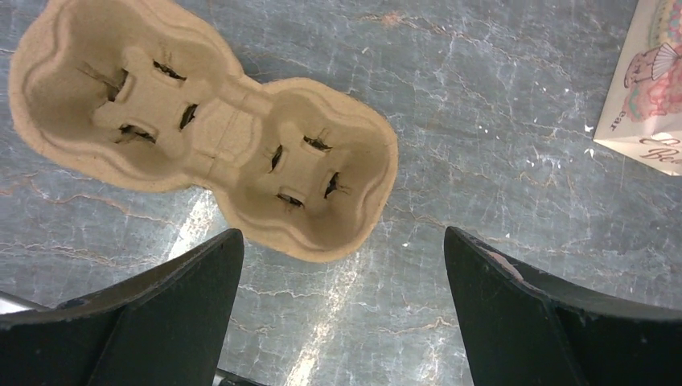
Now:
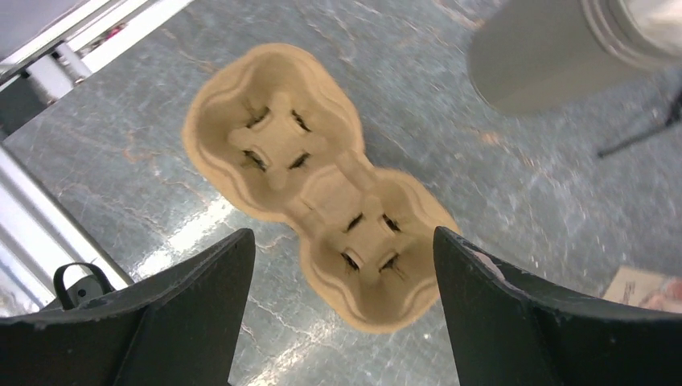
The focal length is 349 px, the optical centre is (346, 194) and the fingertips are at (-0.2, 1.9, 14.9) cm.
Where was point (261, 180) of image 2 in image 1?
[153, 152]
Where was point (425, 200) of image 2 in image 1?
[333, 100]
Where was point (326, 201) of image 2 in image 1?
[223, 141]
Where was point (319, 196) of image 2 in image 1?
[213, 138]
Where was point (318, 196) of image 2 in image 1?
[213, 139]
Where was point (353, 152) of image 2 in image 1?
[231, 76]
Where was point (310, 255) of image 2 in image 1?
[233, 205]
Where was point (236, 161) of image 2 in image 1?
[105, 139]
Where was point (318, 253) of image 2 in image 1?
[245, 202]
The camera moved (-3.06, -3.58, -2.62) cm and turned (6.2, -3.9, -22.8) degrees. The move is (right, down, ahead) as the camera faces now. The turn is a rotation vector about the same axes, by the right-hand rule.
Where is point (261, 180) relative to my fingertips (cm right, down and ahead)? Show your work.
Same point in image 1: (153, 152)
Lens distortion: small
Without the rotation = (153, 152) rotated by (-6.2, 3.9, 22.8) degrees = (208, 126)
Shift in y = 126 - 180 = -54 px
Pixels from centre = 126 - 194 = -68 px
Depth = (focal length * move down - pixels from centre * move ahead) / shift = (349 * (-3.58) - (-68) * (-2.62)) / (-54) = (-1249.42 - 178.16) / (-54) = -1427.58 / (-54) = 26.4 cm
Right of the camera = (x - centre x) * depth / focal length = (261 - 346) * 26.4 / 349 = -6.4 cm
Down from the camera = (y - centre y) * depth / focal length = (180 - 194) * 26.4 / 349 = -1.1 cm
From the fingertips = (right, down, depth) - fingertips = (-6.4, -1.1, 26.4) - (-0.2, 1.9, 14.9) = (-6.2, -3.0, 11.5) cm
Would the fingertips close on that exact spot? no
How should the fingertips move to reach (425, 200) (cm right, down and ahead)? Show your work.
Same point in image 1: (333, 100)
Lens distortion: small
Without the rotation = (333, 100) rotated by (-6.2, 3.9, 22.8) degrees = (386, 145)
Shift in y = 145 - 200 = -55 px
Pixels from centre = 145 - 194 = -49 px
Depth = (focal length * move down - pixels from centre * move ahead) / shift = (349 * (-3.58) - (-49) * (-2.62)) / (-55) = (-1249.42 - 128.38) / (-55) = -1377.8 / (-55) = 25.1 cm
Right of the camera = (x - centre x) * depth / focal length = (425 - 346) * 25.1 / 349 = 5.7 cm
Down from the camera = (y - centre y) * depth / focal length = (200 - 194) * 25.1 / 349 = 0.4 cm
From the fingertips = (right, down, depth) - fingertips = (5.7, 0.4, 25.1) - (-0.2, 1.9, 14.9) = (5.9, -1.5, 10.2) cm
Would the fingertips close on that exact spot? no
